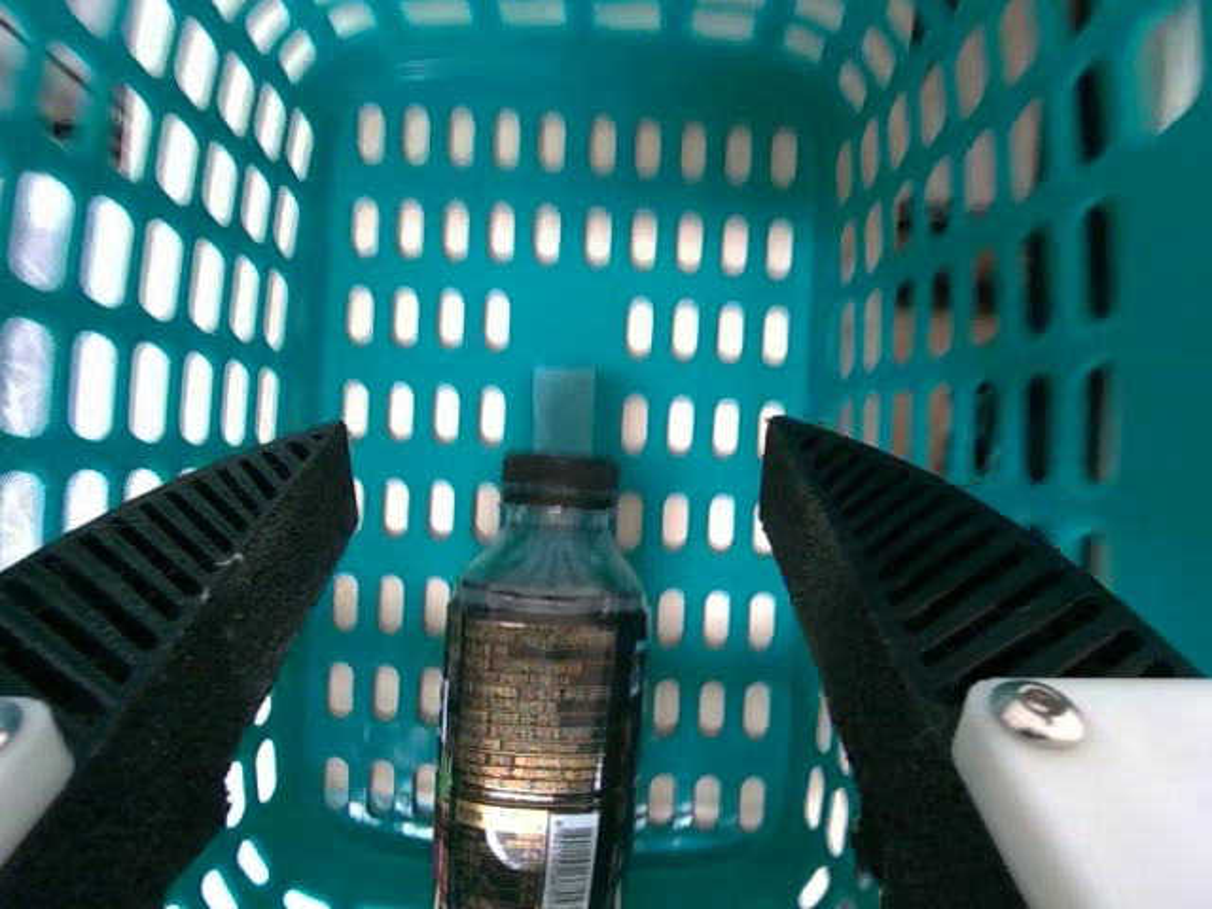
Actual length of the black ribbed cap, please.
About 1.5 in.

For the black ribbed cap, is its width over 1.1 in? (Y/N)
N.

